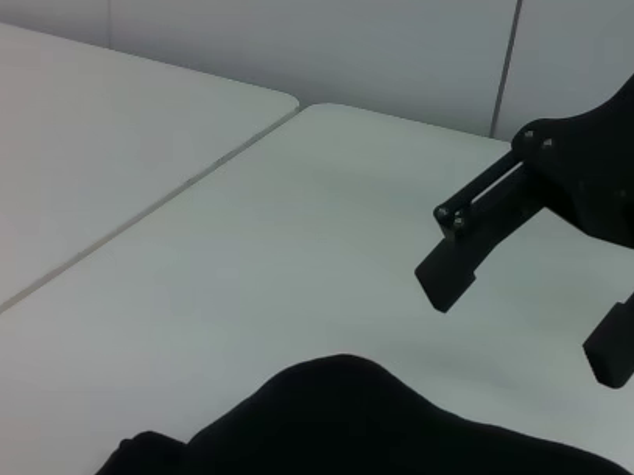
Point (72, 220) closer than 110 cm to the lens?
yes

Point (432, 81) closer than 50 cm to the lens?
no

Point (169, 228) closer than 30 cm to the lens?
no

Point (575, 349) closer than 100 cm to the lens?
yes

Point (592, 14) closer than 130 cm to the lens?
yes

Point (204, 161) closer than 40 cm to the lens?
no

